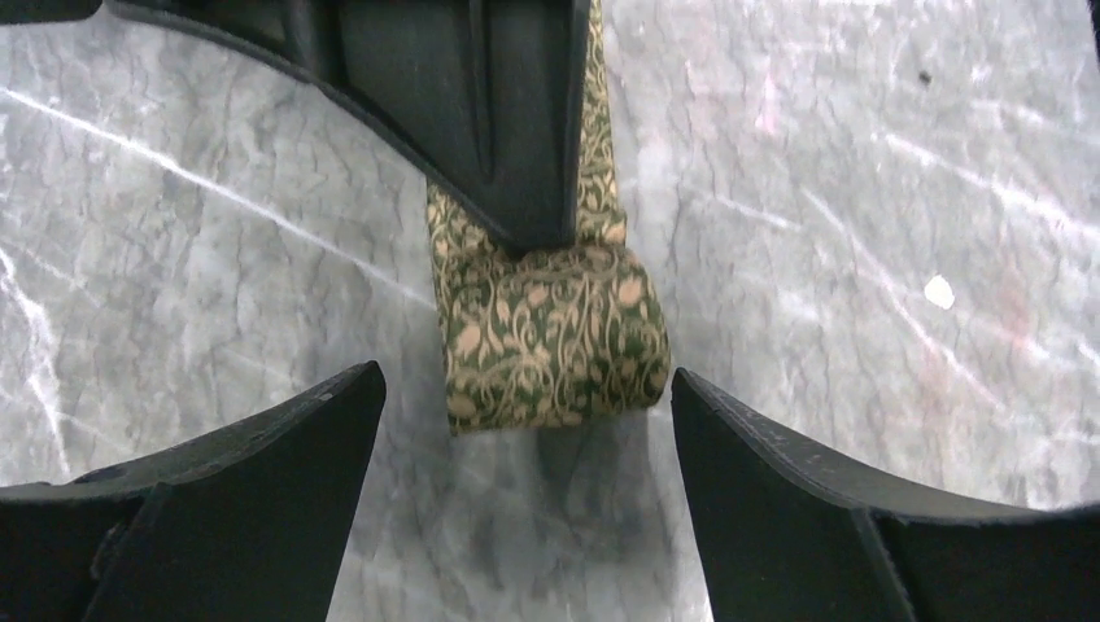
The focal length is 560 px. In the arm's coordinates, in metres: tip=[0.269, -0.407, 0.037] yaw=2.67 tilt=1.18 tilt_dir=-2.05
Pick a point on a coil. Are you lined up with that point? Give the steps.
Coil: pixel (551, 344)
Where the gripper would land, going straight down: (525, 380)
Error right in the picture ≈ 0.006 m
Error up in the picture ≈ 0.004 m
Picture right, in the arm's axes = (cos(yaw), sin(yaw)) = (cos(2.67), sin(2.67)) = (-0.891, 0.454)
Picture up, in the arm's axes = (-sin(yaw), cos(yaw)) = (-0.454, -0.891)
Move = error right × picture right + error up × picture up = 0.006 × (-0.891, 0.454) + 0.004 × (-0.454, -0.891) = (-0.007, -0.001) m
Goal = tip + move = (0.269, -0.407) + (-0.007, -0.001) = (0.262, -0.408) m
Length of the move = √((-0.007)² + (-0.001)²) = 0.007 m
Lined up (within 0.02 m)? 0.007 < 0.02, so yes
